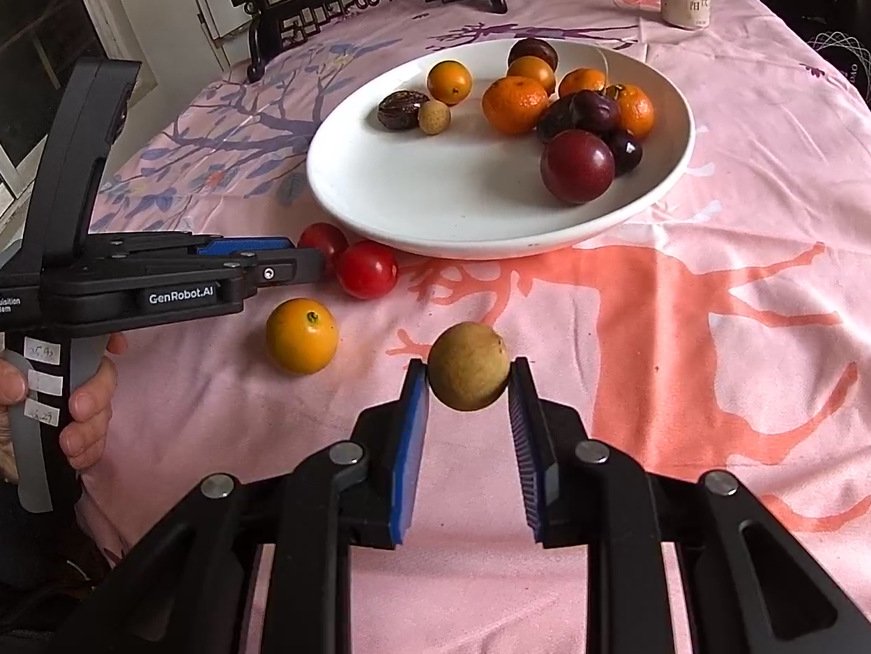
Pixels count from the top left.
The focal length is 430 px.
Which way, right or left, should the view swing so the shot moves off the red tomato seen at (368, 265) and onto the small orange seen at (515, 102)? right
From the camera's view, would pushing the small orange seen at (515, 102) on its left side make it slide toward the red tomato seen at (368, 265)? no
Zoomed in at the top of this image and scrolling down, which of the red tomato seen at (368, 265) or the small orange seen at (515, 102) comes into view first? the small orange
